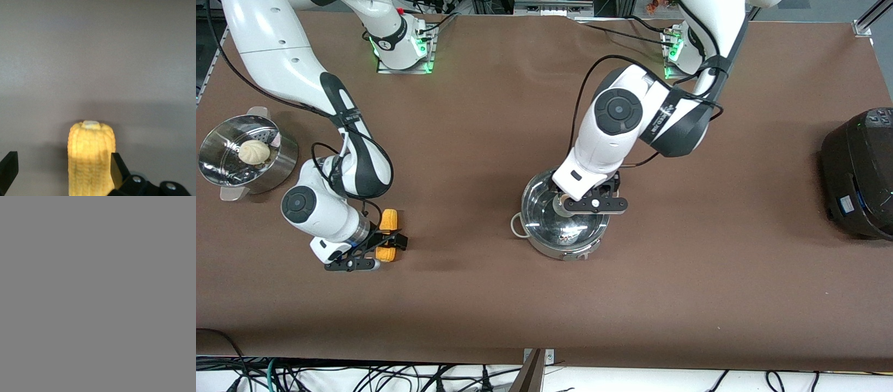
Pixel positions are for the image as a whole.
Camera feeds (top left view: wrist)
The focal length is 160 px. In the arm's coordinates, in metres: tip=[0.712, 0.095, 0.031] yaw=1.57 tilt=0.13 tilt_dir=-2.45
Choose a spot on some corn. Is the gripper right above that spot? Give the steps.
Corn: at (91, 157)
Spot straight below the gripper: (65, 155)
Error right in the image ~ 0.027 m
Error up in the image ~ 0.002 m
Image right, in the arm's axes = (cos(yaw), sin(yaw)) = (cos(1.57), sin(1.57)) = (0.001, 1.000)
Image up, in the arm's axes = (-sin(yaw), cos(yaw)) = (-1.000, 0.001)
Move = error right * image right + error up * image up = 0.027 * (0.001, 1.000) + 0.002 * (-1.000, 0.001) = (-0.002, 0.027) m
New position = tip + move = (0.712, 0.095) + (-0.002, 0.027) = (0.710, 0.122) m
Length of the move = sqrt((-0.002)**2 + 0.027**2) = 0.027 m
Lined up (within 0.02 m)? 0.027 >= 0.02, so no
